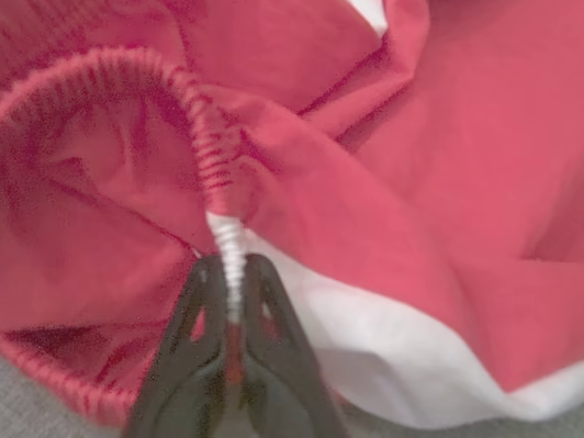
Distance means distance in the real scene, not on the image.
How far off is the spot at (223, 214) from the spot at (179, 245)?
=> Looks like 18 mm.
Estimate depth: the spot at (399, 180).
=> The depth is 140 mm.
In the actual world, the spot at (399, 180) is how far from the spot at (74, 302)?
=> It's about 84 mm.
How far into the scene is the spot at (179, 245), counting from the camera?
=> It's roughly 111 mm from the lens.
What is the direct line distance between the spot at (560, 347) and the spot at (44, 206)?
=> I'd say 104 mm.
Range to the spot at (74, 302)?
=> Somewhere near 99 mm.
